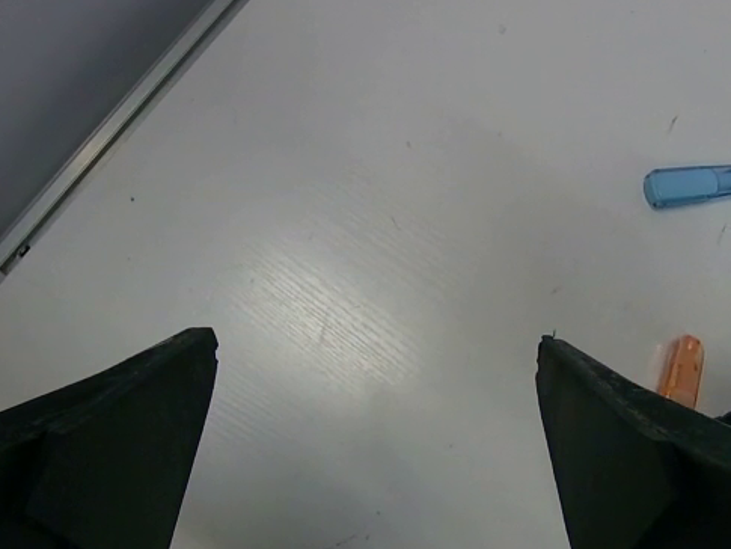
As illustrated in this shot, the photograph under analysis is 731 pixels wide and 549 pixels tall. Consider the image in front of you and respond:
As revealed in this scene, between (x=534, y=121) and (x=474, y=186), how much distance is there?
6.7cm

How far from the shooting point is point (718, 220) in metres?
0.407

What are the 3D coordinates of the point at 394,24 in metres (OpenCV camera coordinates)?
(0.021, -0.177, 0.420)

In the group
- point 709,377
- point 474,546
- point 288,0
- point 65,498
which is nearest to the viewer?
point 65,498

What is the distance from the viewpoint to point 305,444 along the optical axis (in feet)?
1.192

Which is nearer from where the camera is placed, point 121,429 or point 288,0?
point 121,429

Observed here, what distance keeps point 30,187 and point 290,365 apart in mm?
214

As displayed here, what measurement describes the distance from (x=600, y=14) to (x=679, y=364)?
0.856 ft

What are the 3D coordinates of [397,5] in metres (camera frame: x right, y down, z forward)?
(0.023, -0.193, 0.423)

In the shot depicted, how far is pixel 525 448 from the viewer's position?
37.0 cm

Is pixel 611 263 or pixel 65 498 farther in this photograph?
pixel 611 263

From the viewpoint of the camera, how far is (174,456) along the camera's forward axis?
125 millimetres

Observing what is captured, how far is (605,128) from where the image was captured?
16.32 inches

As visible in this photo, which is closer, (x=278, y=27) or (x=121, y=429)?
(x=121, y=429)

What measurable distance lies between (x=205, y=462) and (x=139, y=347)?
8.1 centimetres

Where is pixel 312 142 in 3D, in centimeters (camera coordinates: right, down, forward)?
(-3.5, -8.8, 40.0)

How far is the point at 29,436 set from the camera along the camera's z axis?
0.082m

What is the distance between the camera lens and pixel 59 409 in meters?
0.093

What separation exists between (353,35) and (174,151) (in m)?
0.147

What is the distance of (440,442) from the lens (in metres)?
0.368

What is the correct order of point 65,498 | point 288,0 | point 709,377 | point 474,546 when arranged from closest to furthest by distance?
point 65,498
point 474,546
point 709,377
point 288,0

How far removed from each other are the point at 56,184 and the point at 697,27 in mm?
472

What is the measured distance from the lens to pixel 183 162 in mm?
393
